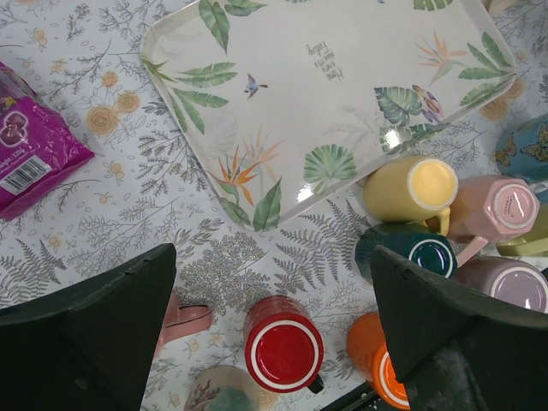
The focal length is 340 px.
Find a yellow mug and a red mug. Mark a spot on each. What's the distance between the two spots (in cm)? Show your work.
Yellow mug: pixel (413, 188), depth ≈ 34.6 cm
Red mug: pixel (282, 338), depth ≈ 34.0 cm
Difference in the image plane ≈ 20.5 cm
Depth difference = 34.6 - 34.0 = 0.6 cm
Total distance = sqrt(difference in the image plane^2 + depth difference^2) = sqrt(20.5^2 + 0.6^2) = 20.5 cm
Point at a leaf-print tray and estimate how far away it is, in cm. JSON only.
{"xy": [294, 96], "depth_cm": 44.2}
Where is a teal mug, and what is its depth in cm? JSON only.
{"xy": [426, 248], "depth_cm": 33.1}
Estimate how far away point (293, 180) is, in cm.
43.7
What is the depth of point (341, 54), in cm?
45.1
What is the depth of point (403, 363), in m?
0.110
